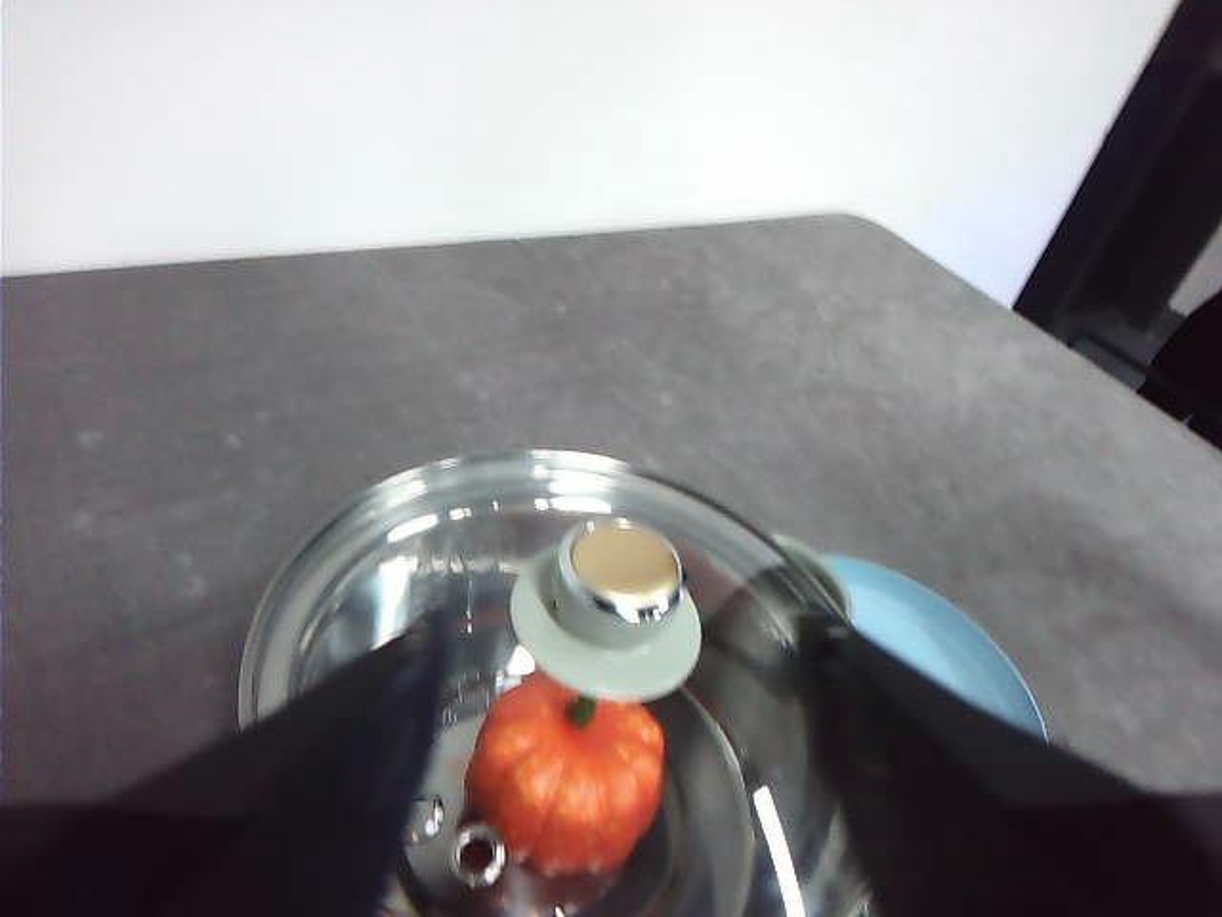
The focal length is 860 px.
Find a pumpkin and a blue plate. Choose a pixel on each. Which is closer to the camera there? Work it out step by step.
Pumpkin: at (566, 765), depth ≈ 33.0 cm
Blue plate: at (902, 616), depth ≈ 58.9 cm
Depths: 33.0 < 58.9
Closer: pumpkin
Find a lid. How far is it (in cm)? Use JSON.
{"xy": [583, 568], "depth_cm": 29.1}
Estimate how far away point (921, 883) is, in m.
0.094
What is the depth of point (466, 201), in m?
0.839
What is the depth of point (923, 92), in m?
1.148
